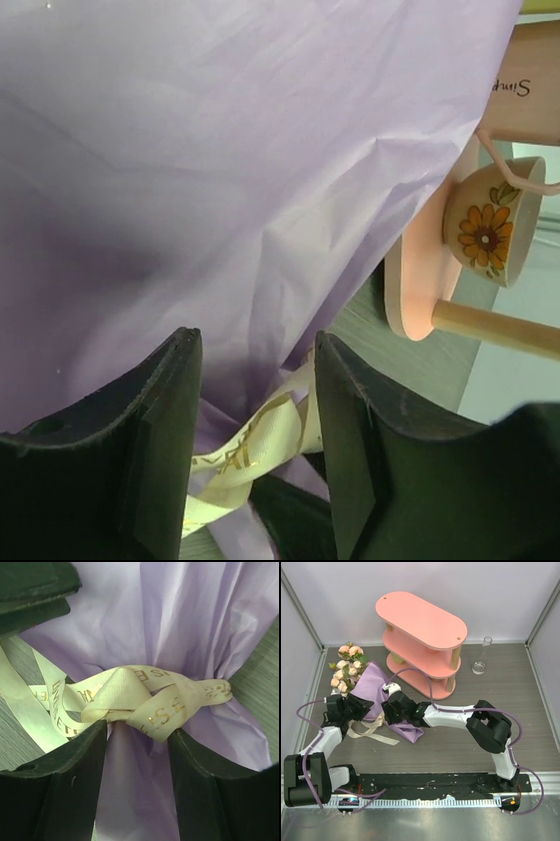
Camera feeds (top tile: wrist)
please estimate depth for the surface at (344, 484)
From the look of it, the surface at (344, 484) is 9.8 cm from the camera.
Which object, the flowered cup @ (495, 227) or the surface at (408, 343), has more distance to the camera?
As for the flowered cup @ (495, 227) and the surface at (408, 343), the farther away is the surface at (408, 343).
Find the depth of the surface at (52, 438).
The z-distance from the camera to the surface at (52, 438) is 6.3 cm.
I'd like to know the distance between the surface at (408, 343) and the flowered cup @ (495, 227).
The direct distance between the surface at (408, 343) and the flowered cup @ (495, 227) works out to 19.2 cm.
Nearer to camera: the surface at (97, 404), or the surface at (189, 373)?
Out of the surface at (97, 404) and the surface at (189, 373), closest to the camera is the surface at (97, 404).
